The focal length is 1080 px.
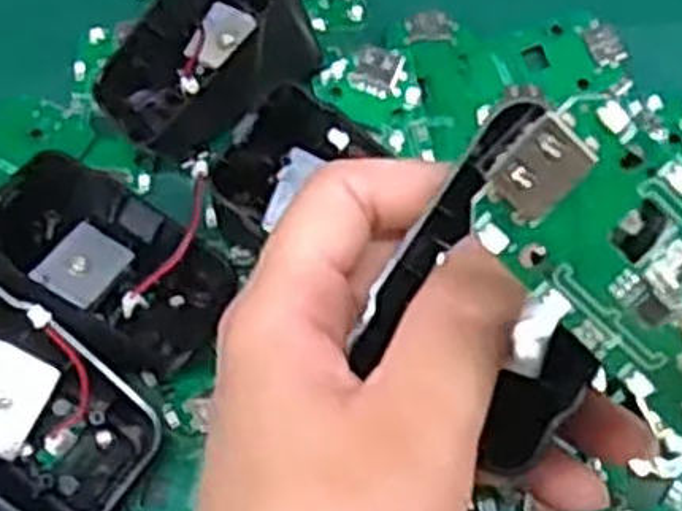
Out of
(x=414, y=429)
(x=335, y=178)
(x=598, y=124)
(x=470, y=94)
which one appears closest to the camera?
(x=598, y=124)

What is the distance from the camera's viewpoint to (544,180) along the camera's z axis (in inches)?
6.26

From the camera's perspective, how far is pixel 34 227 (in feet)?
0.98

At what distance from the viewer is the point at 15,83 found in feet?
1.16

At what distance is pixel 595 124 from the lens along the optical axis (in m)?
0.16

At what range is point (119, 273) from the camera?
31.4cm

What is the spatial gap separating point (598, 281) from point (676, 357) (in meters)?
0.02

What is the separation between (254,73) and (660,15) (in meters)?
0.14

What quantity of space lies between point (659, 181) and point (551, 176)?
19 millimetres

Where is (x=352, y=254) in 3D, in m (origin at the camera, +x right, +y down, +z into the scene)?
(0.002, 0.000, 0.225)

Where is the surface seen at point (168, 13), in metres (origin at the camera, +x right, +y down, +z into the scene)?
(-0.054, -0.076, 0.338)

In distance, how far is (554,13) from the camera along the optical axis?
0.36 m

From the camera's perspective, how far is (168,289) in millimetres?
311

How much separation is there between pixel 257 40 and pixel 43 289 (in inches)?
3.77

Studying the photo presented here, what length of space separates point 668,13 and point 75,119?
197 mm

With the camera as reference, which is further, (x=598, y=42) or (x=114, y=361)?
(x=598, y=42)

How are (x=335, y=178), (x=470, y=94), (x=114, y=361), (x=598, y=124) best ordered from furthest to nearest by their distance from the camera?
(x=470, y=94) > (x=114, y=361) > (x=335, y=178) > (x=598, y=124)

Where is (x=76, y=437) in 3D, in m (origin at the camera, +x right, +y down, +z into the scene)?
(-0.074, 0.051, 0.302)

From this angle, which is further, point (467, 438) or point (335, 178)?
point (335, 178)

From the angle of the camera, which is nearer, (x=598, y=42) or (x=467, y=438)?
(x=467, y=438)

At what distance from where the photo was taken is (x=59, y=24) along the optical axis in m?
0.36

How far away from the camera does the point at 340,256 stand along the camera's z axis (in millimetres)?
223

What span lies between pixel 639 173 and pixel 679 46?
21.3cm
